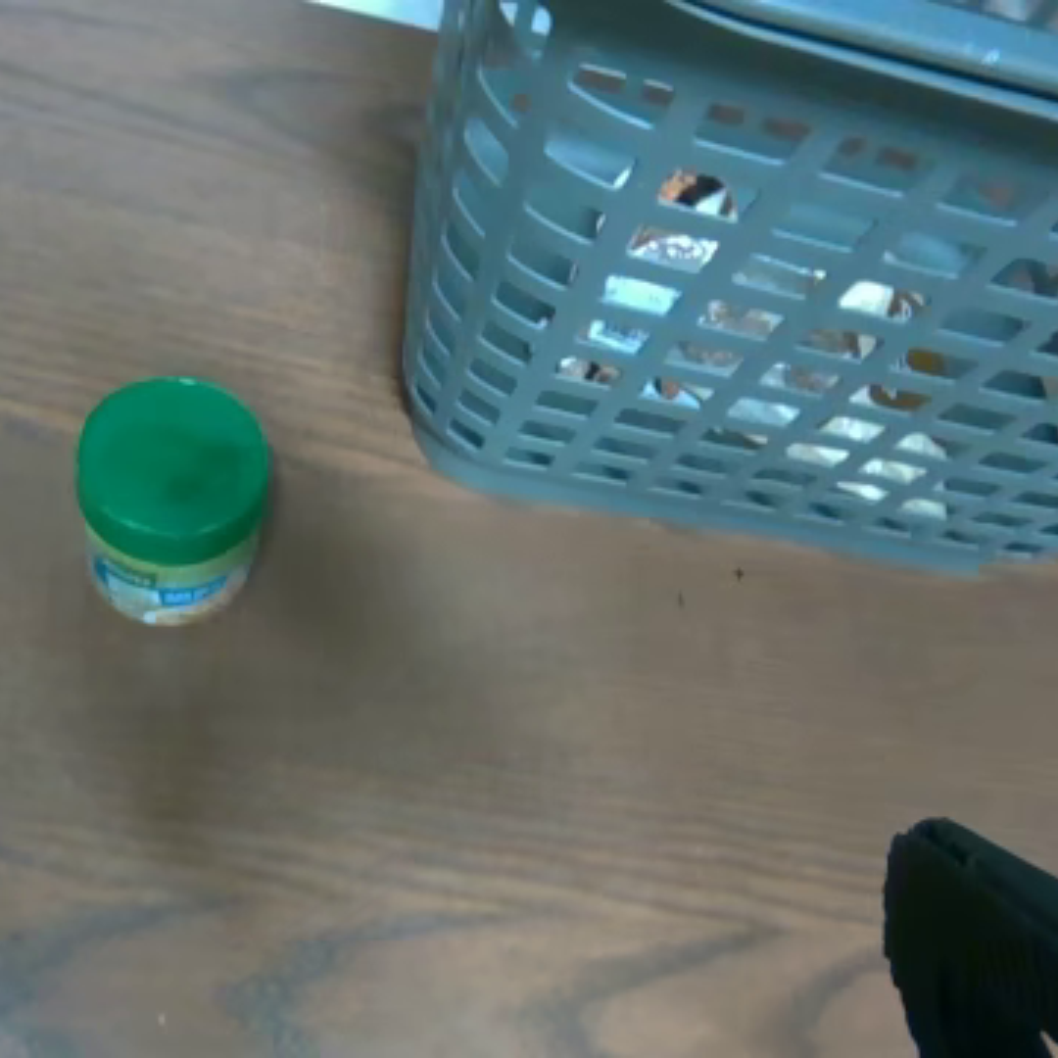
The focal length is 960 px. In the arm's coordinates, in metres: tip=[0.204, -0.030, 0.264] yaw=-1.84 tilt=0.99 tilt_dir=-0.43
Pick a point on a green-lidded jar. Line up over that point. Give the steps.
Green-lidded jar: pixel (168, 454)
Spot straight below the gripper: (217, 1010)
Error right in the image ≈ -0.041 m
Error up in the image ≈ 0.168 m
Image right, in the arm's axes = (cos(yaw), sin(yaw)) = (cos(-1.84), sin(-1.84)) = (-0.266, -0.964)
Image up, in the arm's axes = (-sin(yaw), cos(yaw)) = (0.964, -0.266)
Move = error right · image right + error up · image up = -0.041 · (-0.266, -0.964) + 0.168 · (0.964, -0.266) = (0.173, -0.005) m
Target = tip + move = (0.204, -0.030) + (0.173, -0.005) = (0.377, -0.035) m
Distance to move = √(0.173² + (-0.005)²) = 0.173 m
Lined up to begin with (within 0.02 m)? 0.173 ≥ 0.02, so no
